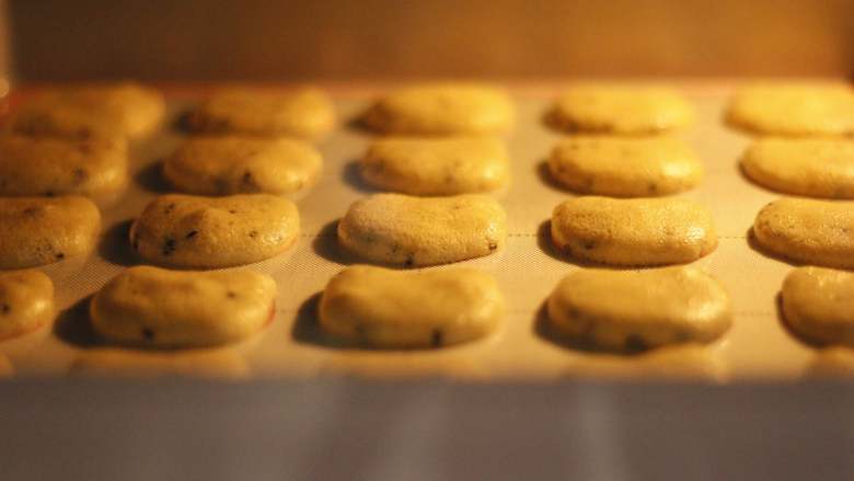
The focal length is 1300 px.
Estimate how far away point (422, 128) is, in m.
0.59
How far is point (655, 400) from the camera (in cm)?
39.3
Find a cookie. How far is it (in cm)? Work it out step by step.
Position in the image: (182, 307)
Edge pixels: (90, 311), (274, 300)
Span in pixels = sqrt((274 - 90)**2 + (311 - 300)**2) = 184 px
Real span ~ 6.4 cm
Distance = focal length * real span / span in pixels = 1300 * 6.4 / 184 = 45.2 cm
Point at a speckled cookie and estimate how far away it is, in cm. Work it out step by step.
Position in the image: (406, 302)
Edge pixels: (319, 309), (503, 307)
Span in pixels = sqrt((503 - 319)**2 + (309 - 307)**2) = 184 px
Real span ~ 6.4 cm
Distance = focal length * real span / span in pixels = 1300 * 6.4 / 184 = 45.2 cm
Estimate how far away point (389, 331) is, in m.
0.44
